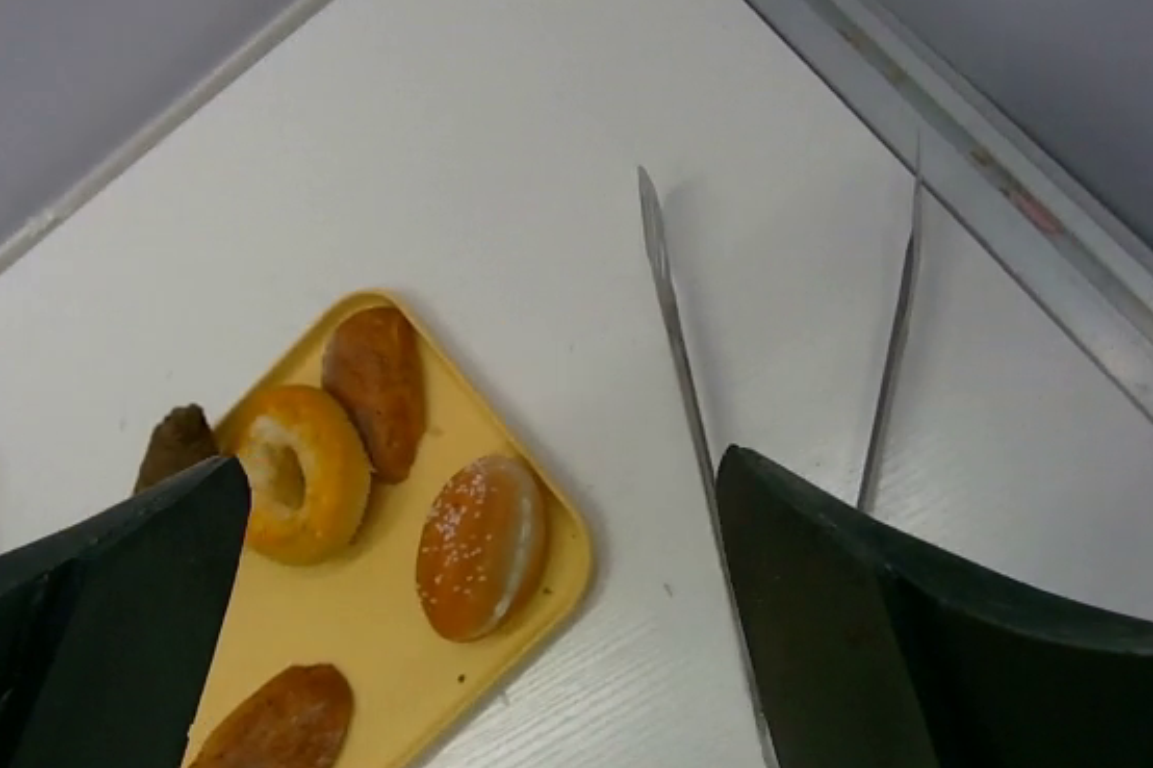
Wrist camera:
> How wide must the gripper open to fit around the sugared bun located at (485, 533) in cm? Reply in plain English.
The real width of the sugared bun located at (485, 533) is roughly 5.6 cm.
> Length of the straight line joining the yellow tray located at (346, 612) and the sugared bun located at (485, 533) in cm? Reply in plain English.
The yellow tray located at (346, 612) and the sugared bun located at (485, 533) are 10.9 cm apart.
> Could you estimate how far the bread located at (267, 758) is from the camera in cm? Reply in plain English.
From where the picture was taken, the bread located at (267, 758) is about 38.3 cm away.
